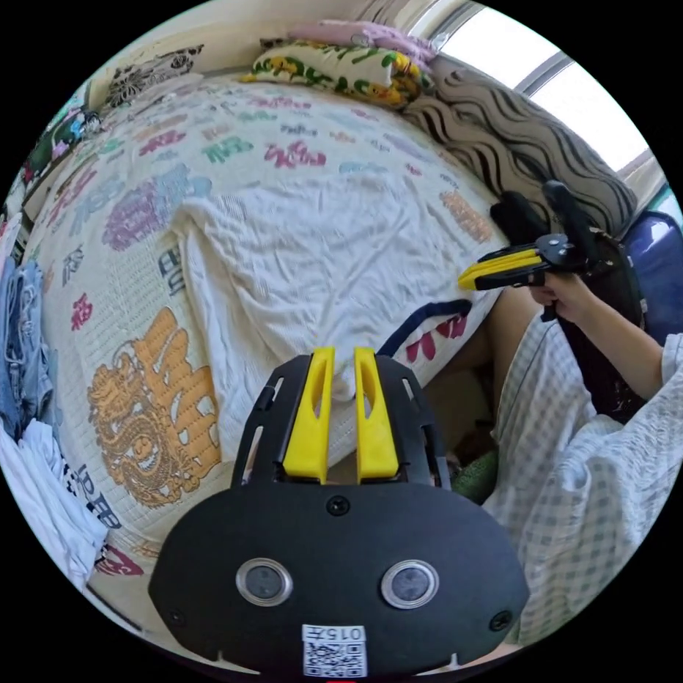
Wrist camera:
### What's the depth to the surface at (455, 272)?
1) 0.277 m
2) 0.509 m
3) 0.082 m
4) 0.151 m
1

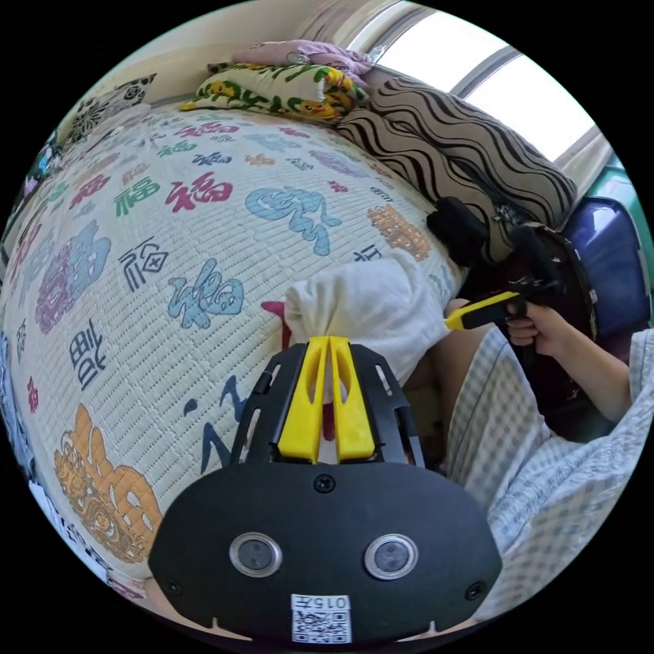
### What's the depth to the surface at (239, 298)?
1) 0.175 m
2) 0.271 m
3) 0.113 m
1

